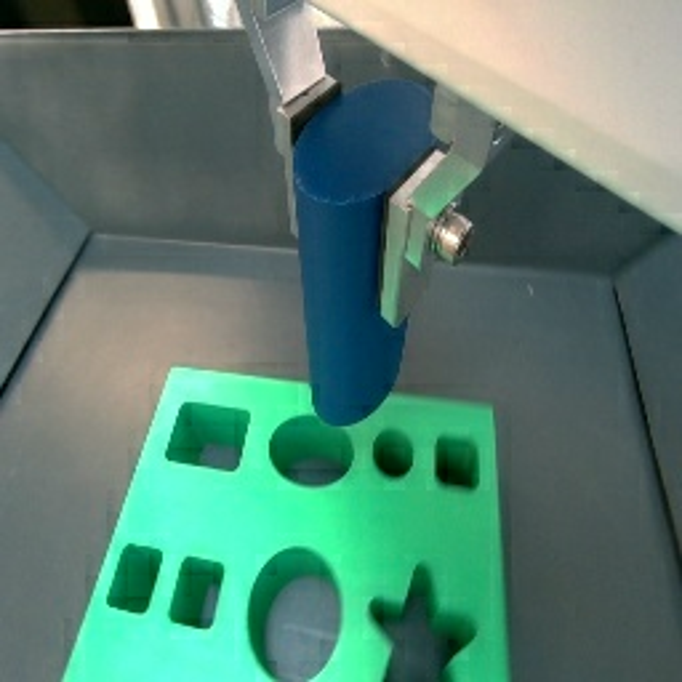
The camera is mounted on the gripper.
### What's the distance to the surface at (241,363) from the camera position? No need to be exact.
37 centimetres

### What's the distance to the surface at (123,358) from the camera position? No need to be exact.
38 centimetres

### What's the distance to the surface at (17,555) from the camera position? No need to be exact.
30 centimetres

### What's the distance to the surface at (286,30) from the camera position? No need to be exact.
12 centimetres

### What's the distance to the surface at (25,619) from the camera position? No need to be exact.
28 centimetres

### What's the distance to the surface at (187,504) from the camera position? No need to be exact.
26 centimetres

